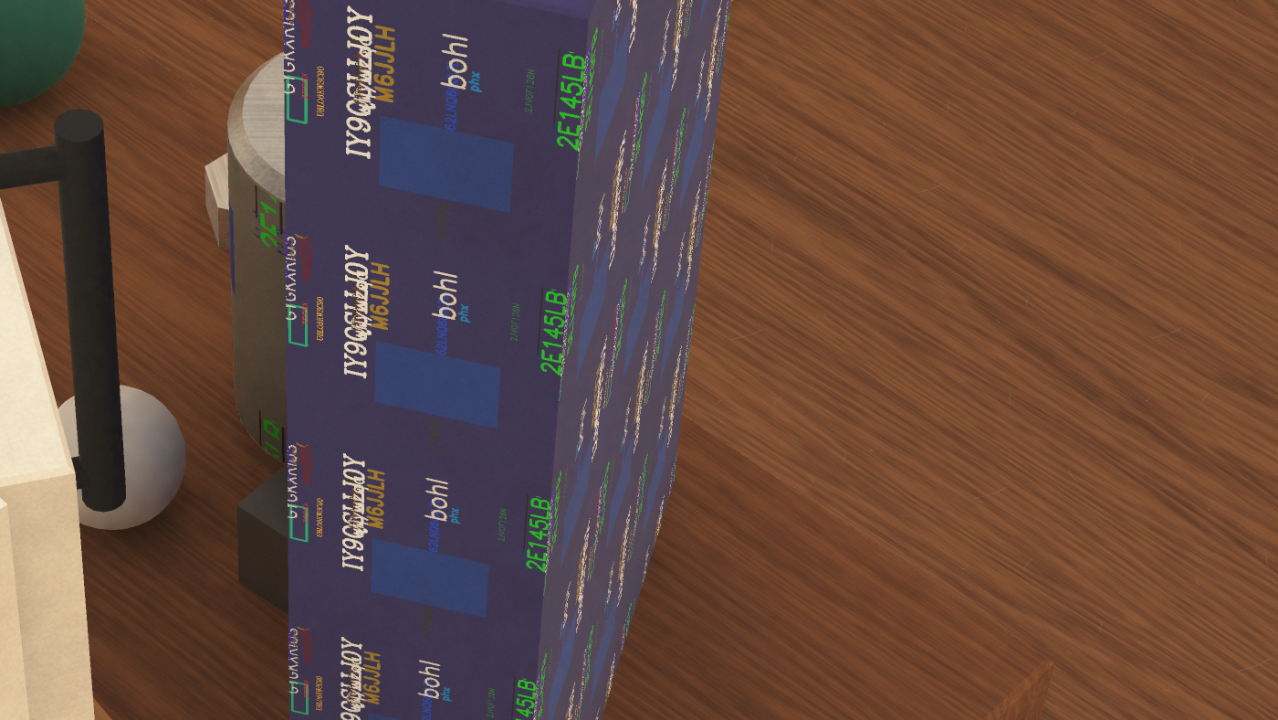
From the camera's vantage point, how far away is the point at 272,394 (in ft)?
2.93

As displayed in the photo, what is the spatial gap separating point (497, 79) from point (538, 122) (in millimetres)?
11

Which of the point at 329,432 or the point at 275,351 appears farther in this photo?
the point at 275,351

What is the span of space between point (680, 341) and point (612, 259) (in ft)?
0.59

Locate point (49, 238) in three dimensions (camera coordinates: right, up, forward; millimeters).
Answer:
(-177, 37, 972)

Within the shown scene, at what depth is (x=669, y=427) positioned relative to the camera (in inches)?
34.36

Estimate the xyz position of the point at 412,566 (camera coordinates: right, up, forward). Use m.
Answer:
(-0.048, -0.044, 0.682)

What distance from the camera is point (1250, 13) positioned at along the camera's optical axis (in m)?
2.43

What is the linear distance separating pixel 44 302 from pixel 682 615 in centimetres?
21.7

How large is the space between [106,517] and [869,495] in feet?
4.00

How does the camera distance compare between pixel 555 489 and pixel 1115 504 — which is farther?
pixel 1115 504

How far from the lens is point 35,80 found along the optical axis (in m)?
0.99

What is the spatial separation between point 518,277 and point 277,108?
0.26 m

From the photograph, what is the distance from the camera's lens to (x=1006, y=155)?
229.5cm

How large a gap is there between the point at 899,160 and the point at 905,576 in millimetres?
1399

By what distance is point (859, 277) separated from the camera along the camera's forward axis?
2197mm

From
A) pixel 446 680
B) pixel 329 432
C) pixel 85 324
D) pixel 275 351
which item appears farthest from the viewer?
pixel 275 351

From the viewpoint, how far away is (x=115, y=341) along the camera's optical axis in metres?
0.76

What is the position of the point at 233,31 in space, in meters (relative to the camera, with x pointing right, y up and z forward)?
(-0.292, 0.236, 2.328)

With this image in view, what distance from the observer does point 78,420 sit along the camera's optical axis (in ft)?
2.55

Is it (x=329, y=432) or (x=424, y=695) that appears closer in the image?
(x=329, y=432)

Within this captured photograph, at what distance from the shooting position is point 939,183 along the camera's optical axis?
2270 mm

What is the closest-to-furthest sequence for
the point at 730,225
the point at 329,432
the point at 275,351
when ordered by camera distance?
1. the point at 329,432
2. the point at 275,351
3. the point at 730,225
